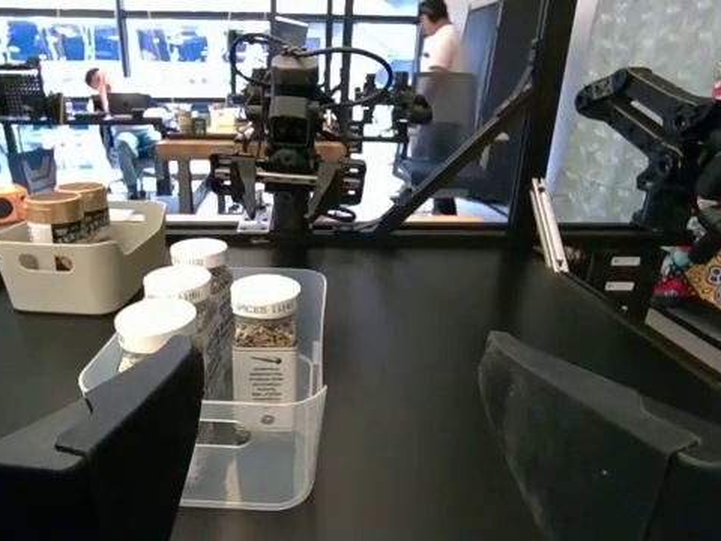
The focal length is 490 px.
- gripper advance to level with the white round lid seen at column 263, row 292: 19.6 cm
- lateral move to align with the white round lid seen at column 263, row 292: left by 3.2 cm
